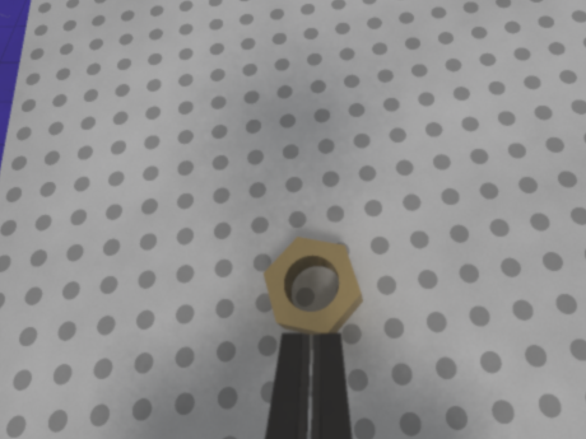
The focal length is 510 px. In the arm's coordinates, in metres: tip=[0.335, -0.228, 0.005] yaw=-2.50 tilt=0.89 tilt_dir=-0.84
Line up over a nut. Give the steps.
Nut: pixel (300, 262)
Where the gripper would land if lowered vertically: (331, 361)
Offset right in the picture ≈ -0.011 m
Offset up in the picture ≈ 0.034 m
Picture right, in the arm's axes = (cos(yaw), sin(yaw)) = (cos(-2.50), sin(-2.50)) = (-0.801, -0.598)
Picture up, in the arm's axes = (-sin(yaw), cos(yaw)) = (0.598, -0.801)
Move = offset right × picture right + offset up × picture up = -0.011 × (-0.801, -0.598) + 0.034 × (0.598, -0.801) = (0.029, -0.021) m
Target = tip + move = (0.335, -0.228) + (0.029, -0.021) = (0.364, -0.249) m
Length of the move = √(0.029² + (-0.021)²) = 0.036 m
Lined up already (within 0.02 m)? 0.036 ≥ 0.02, so no
